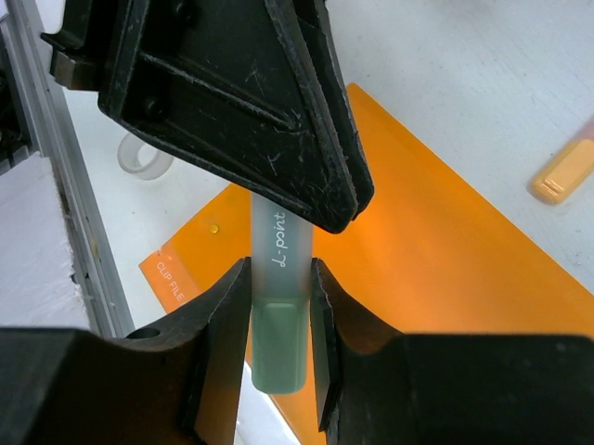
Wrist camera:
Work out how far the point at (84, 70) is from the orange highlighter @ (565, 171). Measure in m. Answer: Looks like 0.278 m.
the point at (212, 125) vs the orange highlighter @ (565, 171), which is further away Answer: The orange highlighter @ (565, 171), I'd say.
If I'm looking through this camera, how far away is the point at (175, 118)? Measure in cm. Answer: The camera is 12.0 cm from the point at (175, 118).
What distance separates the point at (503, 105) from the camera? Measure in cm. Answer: Around 27.7 cm.
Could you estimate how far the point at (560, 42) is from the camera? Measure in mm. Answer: About 275 mm.
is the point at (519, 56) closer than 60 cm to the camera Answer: Yes
